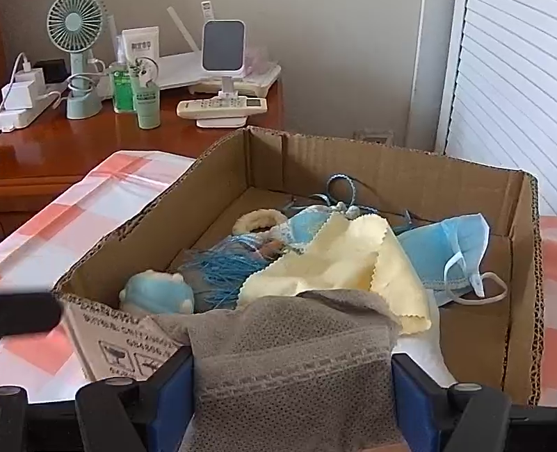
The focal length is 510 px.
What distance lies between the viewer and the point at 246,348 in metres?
0.13

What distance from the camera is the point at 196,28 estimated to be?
959mm

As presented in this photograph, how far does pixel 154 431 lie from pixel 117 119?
30.95 inches

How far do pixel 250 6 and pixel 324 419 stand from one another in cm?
94.9

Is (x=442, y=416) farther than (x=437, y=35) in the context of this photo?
No

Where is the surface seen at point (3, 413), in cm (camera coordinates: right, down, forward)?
(-4.7, 3.1, 7.5)

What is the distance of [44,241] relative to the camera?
0.43m

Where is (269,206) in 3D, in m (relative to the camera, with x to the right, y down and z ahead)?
(-0.008, -0.017, 0.456)

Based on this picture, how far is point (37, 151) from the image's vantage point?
0.73m

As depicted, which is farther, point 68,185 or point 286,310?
point 68,185

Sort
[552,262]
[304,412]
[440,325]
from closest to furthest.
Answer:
[304,412] → [440,325] → [552,262]

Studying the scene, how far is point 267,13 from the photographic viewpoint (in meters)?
0.95

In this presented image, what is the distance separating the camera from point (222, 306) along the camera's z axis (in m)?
0.32

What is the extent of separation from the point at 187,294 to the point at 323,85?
81.1 centimetres

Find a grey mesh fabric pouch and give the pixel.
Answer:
[293,390]

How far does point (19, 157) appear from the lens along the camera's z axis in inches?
28.21

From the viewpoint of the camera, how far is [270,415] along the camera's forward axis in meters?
0.12

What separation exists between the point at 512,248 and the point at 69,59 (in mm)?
890
